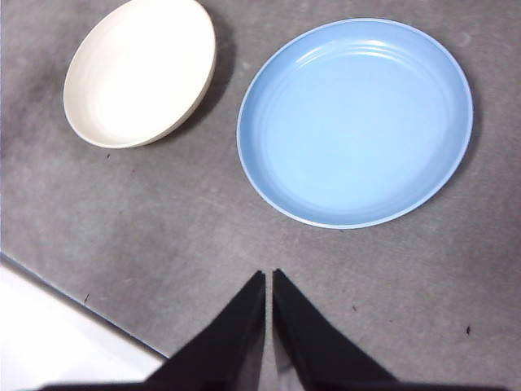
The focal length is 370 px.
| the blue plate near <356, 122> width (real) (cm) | 20.1 |
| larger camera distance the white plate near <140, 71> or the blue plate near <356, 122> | white plate |
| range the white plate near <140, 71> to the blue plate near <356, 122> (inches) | 10.6 |
